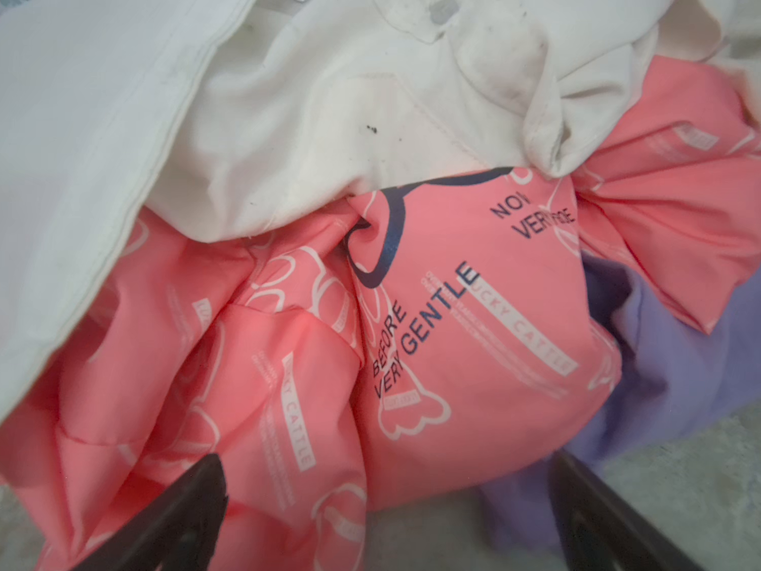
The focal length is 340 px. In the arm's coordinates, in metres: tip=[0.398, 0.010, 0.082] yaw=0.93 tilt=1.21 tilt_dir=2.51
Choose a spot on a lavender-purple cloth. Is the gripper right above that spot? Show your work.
Lavender-purple cloth: at (692, 376)
Going straight down, the gripper lands at: (386, 522)
Gap right in the image ≈ 0.126 m
Gap up in the image ≈ 0.040 m
Image right, in the arm's axes = (cos(yaw), sin(yaw)) = (cos(0.93), sin(0.93)) = (0.598, 0.802)
Image up, in the arm's axes = (-sin(yaw), cos(yaw)) = (-0.802, 0.598)
Move = gap right × image right + gap up × image up = 0.126 × (0.598, 0.802) + 0.040 × (-0.802, 0.598) = (0.043, 0.125) m
Goal = tip + move = (0.398, 0.010) + (0.043, 0.125) = (0.441, 0.135) m
Length of the move = √(0.043² + 0.125²) = 0.132 m
Lined up (within 0.02 m)? 0.132 ≥ 0.02, so no
